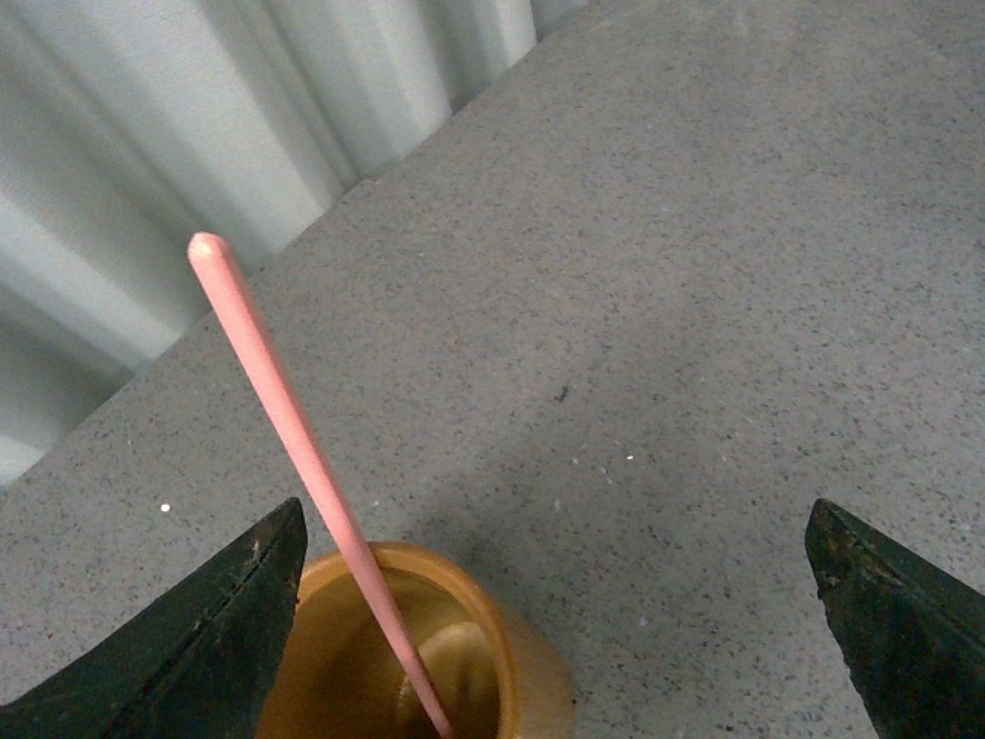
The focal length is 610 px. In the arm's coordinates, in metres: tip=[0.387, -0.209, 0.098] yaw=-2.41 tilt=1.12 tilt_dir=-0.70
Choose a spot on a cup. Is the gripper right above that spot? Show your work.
Cup: pixel (500, 678)
Going straight down, the gripper lands at: (633, 674)
Error right in the picture ≈ -0.024 m
Error up in the picture ≈ -0.016 m
Picture right, in the arm's axes = (cos(yaw), sin(yaw)) = (cos(-2.41), sin(-2.41)) = (-0.744, -0.668)
Picture up, in the arm's axes = (-sin(yaw), cos(yaw)) = (0.668, -0.744)
Move = error right × picture right + error up × picture up = -0.024 × (-0.744, -0.668) + (-0.016) × (0.668, -0.744) = (0.007, 0.028) m
New position = tip + move = (0.387, -0.209) + (0.007, 0.028) = (0.394, -0.181) m
Length of the move = √(0.007² + 0.028²) = 0.029 m
Lined up (within 0.02 m)? 0.029 ≥ 0.02, so no
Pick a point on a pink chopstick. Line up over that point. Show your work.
Pink chopstick: pixel (210, 254)
Going straight down, the gripper lands at: (633, 674)
Error right in the picture ≈ -0.063 m
Error up in the picture ≈ 0.053 m
Picture right, in the arm's axes = (cos(yaw), sin(yaw)) = (cos(-2.41), sin(-2.41)) = (-0.744, -0.668)
Picture up, in the arm's axes = (-sin(yaw), cos(yaw)) = (0.668, -0.744)
Move = error right × picture right + error up × picture up = -0.063 × (-0.744, -0.668) + 0.053 × (0.668, -0.744) = (0.082, 0.003) m
New position = tip + move = (0.387, -0.209) + (0.082, 0.003) = (0.469, -0.206) m
Length of the move = √(0.082² + 0.003²) = 0.082 m
Lined up to begin with (within 0.02 m)? 0.082 ≥ 0.02, so no
